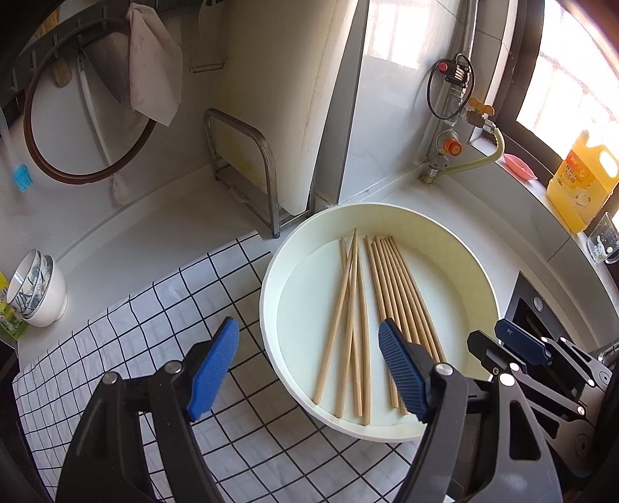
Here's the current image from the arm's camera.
Ranking the checked cloth located at (154, 310) and the white board located at (247, 162) by distance from the camera, which comes out farther?
=> The white board, I'd say.
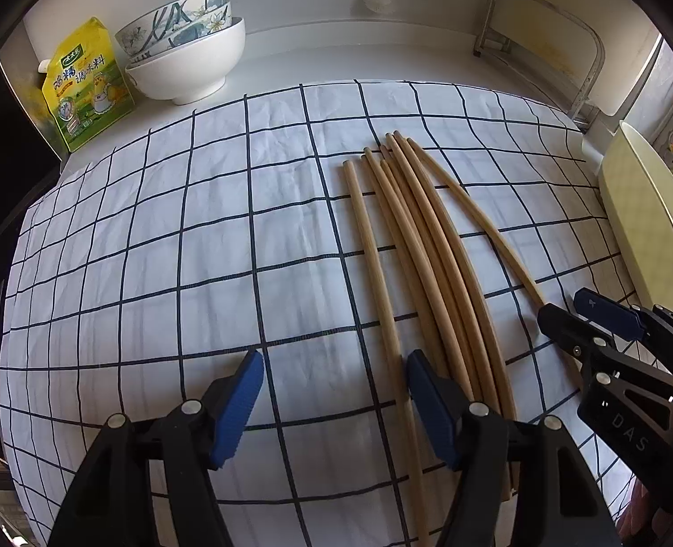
Ranking the checked cloth located at (157, 254) and point (157, 144) by distance from the camera, which comes out farther?
=> Point (157, 144), I'd say.
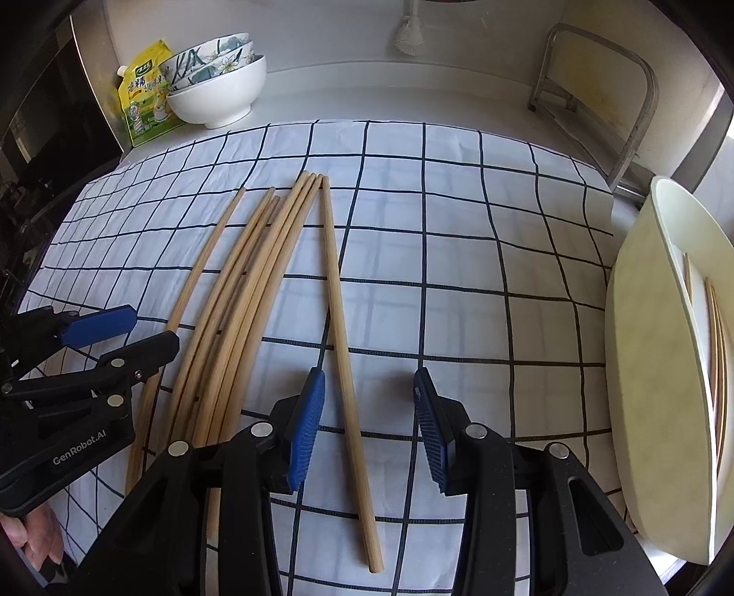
Ranking point (372, 389) and point (288, 455) by distance from the camera, which comes out farther?
=> Point (372, 389), I'd say.
